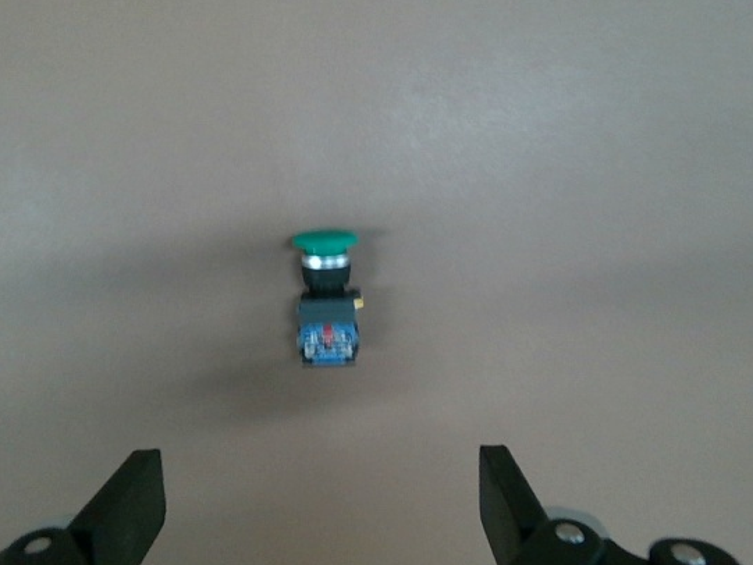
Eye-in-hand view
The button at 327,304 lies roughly 15.4 centimeters from the fingertips.
